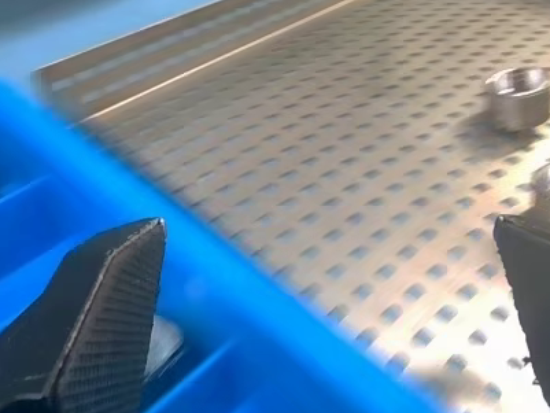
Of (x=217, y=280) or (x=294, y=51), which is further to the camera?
(x=294, y=51)

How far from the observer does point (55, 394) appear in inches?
2.41

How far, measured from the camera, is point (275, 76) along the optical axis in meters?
0.365

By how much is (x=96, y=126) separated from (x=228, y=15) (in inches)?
5.22

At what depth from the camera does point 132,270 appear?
0.287ft

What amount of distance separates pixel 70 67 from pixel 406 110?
20.7 cm

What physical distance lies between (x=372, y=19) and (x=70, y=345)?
408 mm

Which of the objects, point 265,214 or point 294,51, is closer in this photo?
point 265,214

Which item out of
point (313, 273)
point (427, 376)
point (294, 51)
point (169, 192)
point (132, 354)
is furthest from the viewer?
point (294, 51)

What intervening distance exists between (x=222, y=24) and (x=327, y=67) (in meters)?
0.084

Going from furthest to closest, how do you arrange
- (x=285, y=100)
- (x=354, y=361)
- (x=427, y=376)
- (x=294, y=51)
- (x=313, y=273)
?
(x=294, y=51)
(x=285, y=100)
(x=313, y=273)
(x=427, y=376)
(x=354, y=361)

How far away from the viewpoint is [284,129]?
1.042 feet

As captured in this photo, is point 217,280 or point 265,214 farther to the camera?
point 265,214

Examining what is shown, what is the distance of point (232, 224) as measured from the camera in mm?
261

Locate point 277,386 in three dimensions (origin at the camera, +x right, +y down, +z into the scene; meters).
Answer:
(0.001, 0.051, 0.156)

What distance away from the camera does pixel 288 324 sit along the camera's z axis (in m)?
0.150

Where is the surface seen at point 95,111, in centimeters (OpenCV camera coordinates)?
(-11.4, -6.0, 33.9)

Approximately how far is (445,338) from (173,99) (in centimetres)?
22.7

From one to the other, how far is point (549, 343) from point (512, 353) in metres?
0.129

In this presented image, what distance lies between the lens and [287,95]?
346mm

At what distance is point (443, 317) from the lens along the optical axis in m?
0.215

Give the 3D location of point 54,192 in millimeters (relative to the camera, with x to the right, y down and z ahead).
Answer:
(-87, -5, 212)

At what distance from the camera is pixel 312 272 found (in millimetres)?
235
